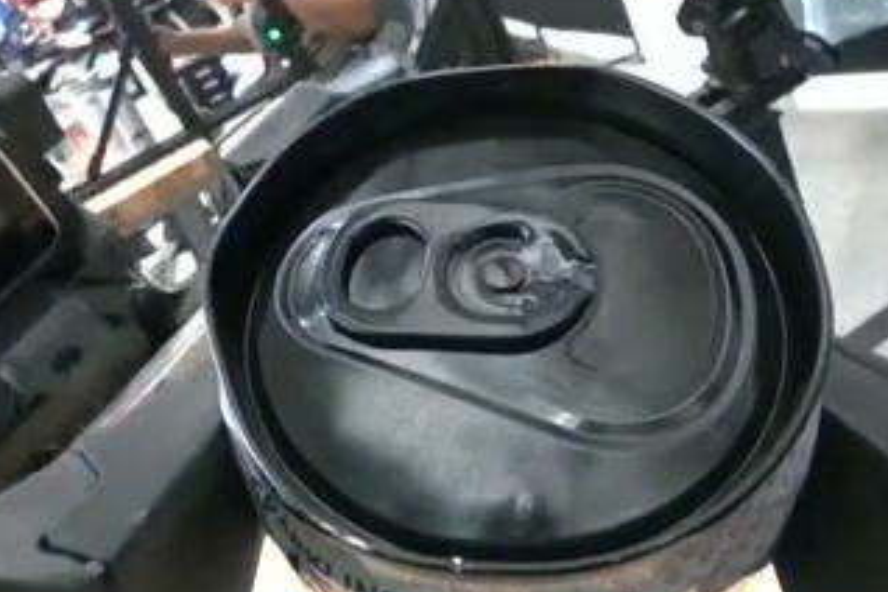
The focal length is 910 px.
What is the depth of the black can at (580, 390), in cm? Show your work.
Real size ≈ 5.0 cm
Opposite edges: (224, 390), (819, 390)
Size in pixels = 819 − 224 = 595 px
Depth = focal length × real size ÷ size in pixels = 910 × 5.0 ÷ 595 = 7.6 cm
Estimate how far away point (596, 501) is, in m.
0.073
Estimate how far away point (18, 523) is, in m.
0.063
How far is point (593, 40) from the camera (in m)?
3.697
